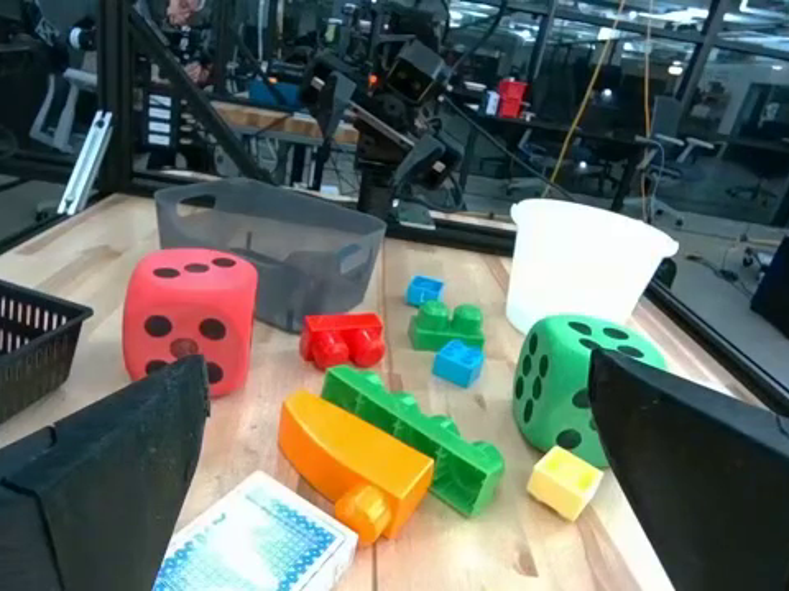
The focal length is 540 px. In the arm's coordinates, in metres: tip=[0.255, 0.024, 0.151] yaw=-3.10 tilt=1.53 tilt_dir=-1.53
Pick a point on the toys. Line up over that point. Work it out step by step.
Toys: pixel (398, 429)
Where the gripper would land: below the image
Gap right in the image ≈ 0.030 m
Gap up in the image ≈ 0.169 m
Image right, in the arm's axes = (cos(yaw), sin(yaw)) = (cos(-3.10), sin(-3.10)) = (-0.999, -0.042)
Image up, in the arm's axes = (-sin(yaw), cos(yaw)) = (0.042, -0.999)
Move = gap right · image right + gap up · image up = 0.030 · (-0.999, -0.042) + 0.169 · (0.042, -0.999) = (-0.023, -0.170) m
Goal = tip + move = (0.255, 0.024) + (-0.023, -0.170) = (0.232, -0.146) m
Length of the move = √((-0.023)² + (-0.170)²) = 0.172 m
Lined up before the move (within 0.02 m)? 0.172 ≥ 0.02, so no
